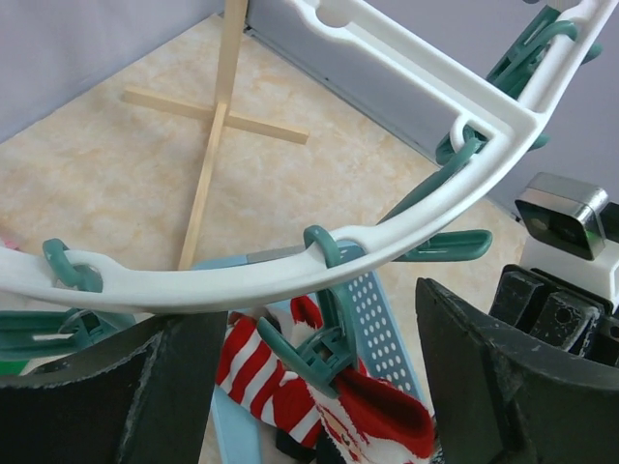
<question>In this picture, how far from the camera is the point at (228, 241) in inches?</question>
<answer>21.7 inches</answer>
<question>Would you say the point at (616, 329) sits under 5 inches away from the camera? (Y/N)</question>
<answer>N</answer>
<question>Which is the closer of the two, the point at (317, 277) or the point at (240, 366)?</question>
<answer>the point at (317, 277)</answer>
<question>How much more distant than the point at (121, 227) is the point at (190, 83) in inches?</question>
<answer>5.4 inches</answer>
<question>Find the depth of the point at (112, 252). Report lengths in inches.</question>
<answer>19.8 inches</answer>
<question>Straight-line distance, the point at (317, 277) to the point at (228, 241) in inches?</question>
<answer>18.2 inches</answer>
